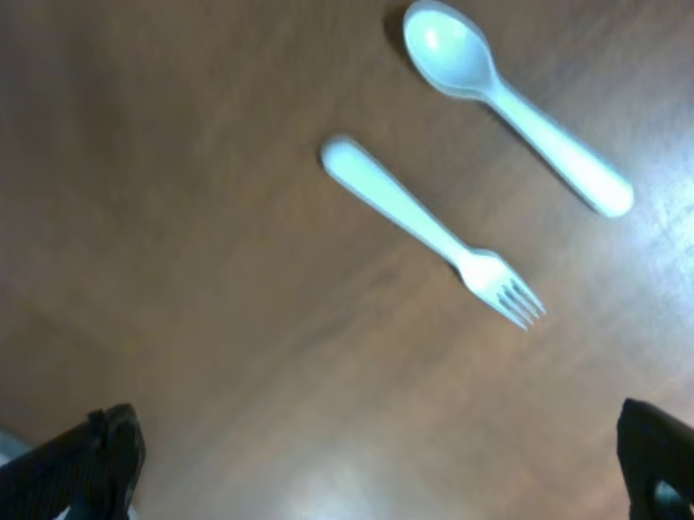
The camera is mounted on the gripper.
<question>For alignment with the white spoon at 447,42, how should the TCP move sideways and vertically in the tool frame? Give it in metres.</question>
<answer>right: 0.040 meters and up: 0.072 meters</answer>
<question>How far forward is the white spoon at 447,42, measured from the fingertips along where the gripper points? Give it in metres.</question>
<answer>~0.197 meters</answer>
<question>How far do the arm's fingertips sit from the white fork at 492,279? Give it in metres.</question>
<answer>~0.209 meters</answer>
